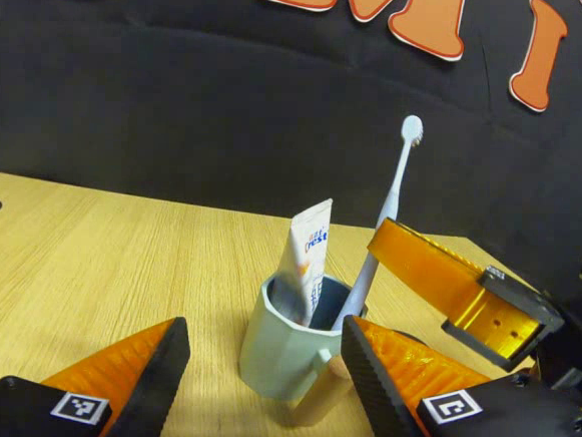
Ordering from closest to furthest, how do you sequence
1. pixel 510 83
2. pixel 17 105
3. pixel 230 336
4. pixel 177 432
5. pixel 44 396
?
pixel 44 396
pixel 177 432
pixel 230 336
pixel 17 105
pixel 510 83

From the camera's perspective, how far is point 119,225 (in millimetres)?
431

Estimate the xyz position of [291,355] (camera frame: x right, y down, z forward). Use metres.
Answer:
(0.002, 0.107, 0.202)

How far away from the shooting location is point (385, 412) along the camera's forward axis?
0.272 feet

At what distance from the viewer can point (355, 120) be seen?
0.501 m

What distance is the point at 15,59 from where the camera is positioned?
327mm

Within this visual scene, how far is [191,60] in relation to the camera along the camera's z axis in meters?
0.408

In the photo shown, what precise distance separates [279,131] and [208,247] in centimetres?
23.2

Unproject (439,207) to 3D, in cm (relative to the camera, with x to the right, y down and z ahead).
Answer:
(31.3, -2.0, 62.4)

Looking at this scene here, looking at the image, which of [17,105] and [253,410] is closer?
[253,410]

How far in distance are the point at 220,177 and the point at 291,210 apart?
0.142 m

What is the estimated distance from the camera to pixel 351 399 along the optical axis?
23.9cm

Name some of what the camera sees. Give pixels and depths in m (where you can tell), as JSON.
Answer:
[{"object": "pale blue-grey faceted cup", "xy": [277, 342], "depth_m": 0.205}, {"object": "light wooden handle", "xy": [321, 397], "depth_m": 0.184}, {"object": "light wood-grain desktop", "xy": [45, 281], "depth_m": 0.269}, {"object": "white toothpaste tube", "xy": [307, 258]}]

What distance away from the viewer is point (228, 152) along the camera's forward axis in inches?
19.61

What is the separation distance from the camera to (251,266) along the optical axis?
43.1cm

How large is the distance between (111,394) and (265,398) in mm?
190

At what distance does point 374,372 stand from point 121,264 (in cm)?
34.3

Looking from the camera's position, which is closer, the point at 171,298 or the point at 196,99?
the point at 171,298
